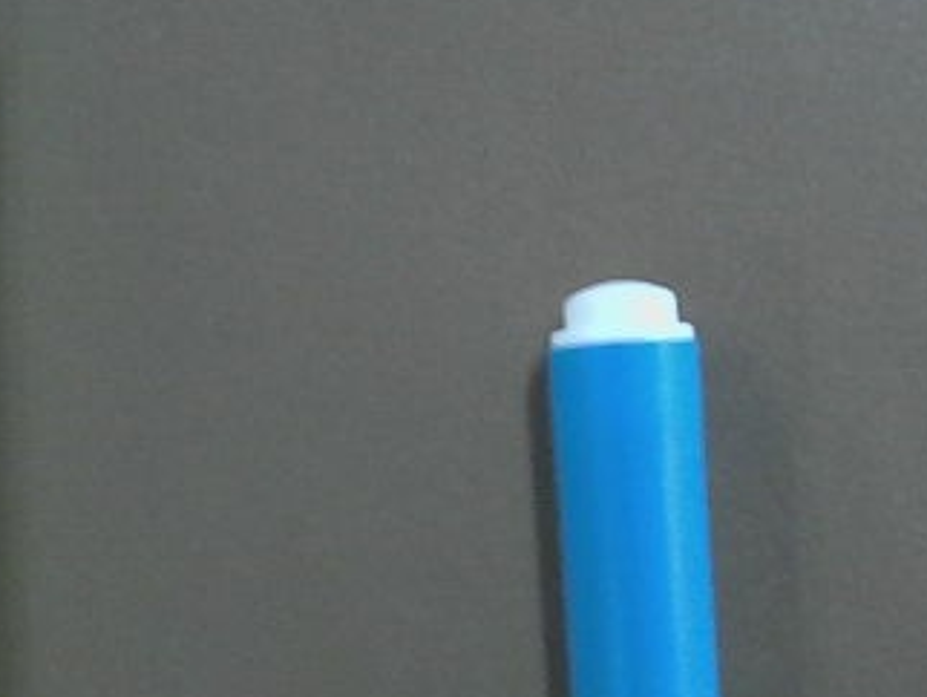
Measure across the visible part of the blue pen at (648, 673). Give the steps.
Physical size ≈ 1.5 cm
Opposite edges: (570, 678), (714, 669)
Apparent size = √((714 − 570)² + (678 − 669)²) = 144 px
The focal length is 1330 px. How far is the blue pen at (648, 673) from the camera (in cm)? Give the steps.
Distance = focal length × physical size / apparent size = 1330 × 1.5 / 144 = 13.9 cm
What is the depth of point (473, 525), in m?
0.149
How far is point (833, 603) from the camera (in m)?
0.150
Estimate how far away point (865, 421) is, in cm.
15.0
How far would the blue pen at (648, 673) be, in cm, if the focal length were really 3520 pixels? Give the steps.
Distance = focal length × physical size / apparent size = 3520 × 1.5 / 144 = 36.7 cm
